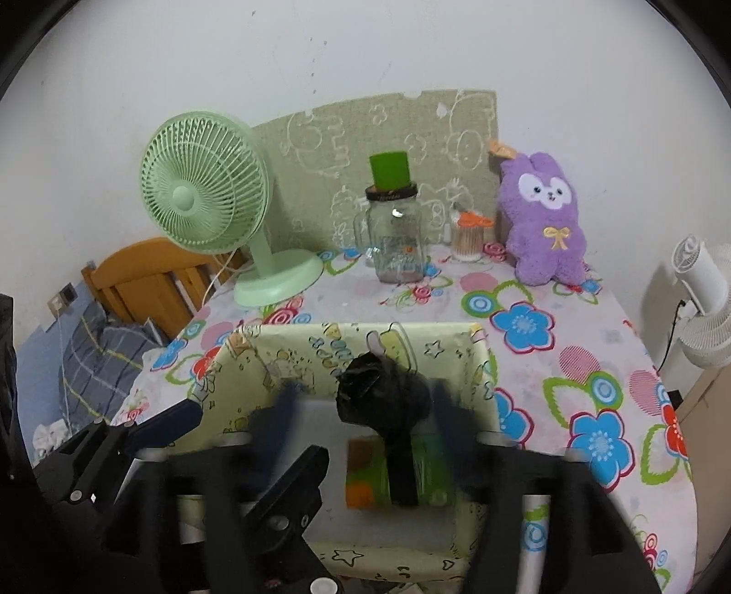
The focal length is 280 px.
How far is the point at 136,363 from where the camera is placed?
2.167 ft

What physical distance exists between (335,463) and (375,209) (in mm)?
304

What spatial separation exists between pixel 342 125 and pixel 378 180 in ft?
0.56

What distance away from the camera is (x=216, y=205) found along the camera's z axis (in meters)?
0.30

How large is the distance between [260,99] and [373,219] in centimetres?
33.8

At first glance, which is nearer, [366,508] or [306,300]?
[366,508]

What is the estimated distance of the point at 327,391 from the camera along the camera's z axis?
238mm

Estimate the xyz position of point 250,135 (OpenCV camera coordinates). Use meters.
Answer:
(-0.133, -0.209, 0.264)

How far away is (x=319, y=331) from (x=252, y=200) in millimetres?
221

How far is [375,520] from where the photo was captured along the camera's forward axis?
163 millimetres

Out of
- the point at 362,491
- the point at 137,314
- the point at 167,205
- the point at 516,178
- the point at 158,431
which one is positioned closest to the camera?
the point at 158,431

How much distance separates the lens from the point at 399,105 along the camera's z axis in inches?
14.47

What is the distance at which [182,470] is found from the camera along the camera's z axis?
62 millimetres

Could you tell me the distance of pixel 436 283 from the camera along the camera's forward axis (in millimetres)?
398

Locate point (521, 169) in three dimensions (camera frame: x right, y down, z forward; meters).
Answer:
(0.243, -0.221, 0.341)

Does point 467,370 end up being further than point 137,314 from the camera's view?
No

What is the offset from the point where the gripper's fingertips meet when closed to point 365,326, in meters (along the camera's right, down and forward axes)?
(0.001, -0.027, 0.067)

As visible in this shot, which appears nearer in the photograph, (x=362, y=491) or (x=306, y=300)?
(x=362, y=491)

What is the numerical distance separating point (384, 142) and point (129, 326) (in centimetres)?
102.2

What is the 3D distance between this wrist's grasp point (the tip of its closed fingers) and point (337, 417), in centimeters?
12.5

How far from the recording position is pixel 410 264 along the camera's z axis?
0.39 metres

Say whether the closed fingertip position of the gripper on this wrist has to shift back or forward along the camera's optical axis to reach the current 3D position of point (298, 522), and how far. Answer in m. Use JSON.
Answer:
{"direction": "back", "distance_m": 0.060}

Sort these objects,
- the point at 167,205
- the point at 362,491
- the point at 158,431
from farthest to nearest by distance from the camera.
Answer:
the point at 167,205, the point at 362,491, the point at 158,431

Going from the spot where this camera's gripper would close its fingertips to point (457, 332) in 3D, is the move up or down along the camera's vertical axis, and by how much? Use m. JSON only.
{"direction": "up", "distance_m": 0.023}

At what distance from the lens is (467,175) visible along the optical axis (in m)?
0.42

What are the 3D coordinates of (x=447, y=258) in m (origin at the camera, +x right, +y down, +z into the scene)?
(0.141, -0.093, 0.453)

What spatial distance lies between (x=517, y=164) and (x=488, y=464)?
17.46 inches
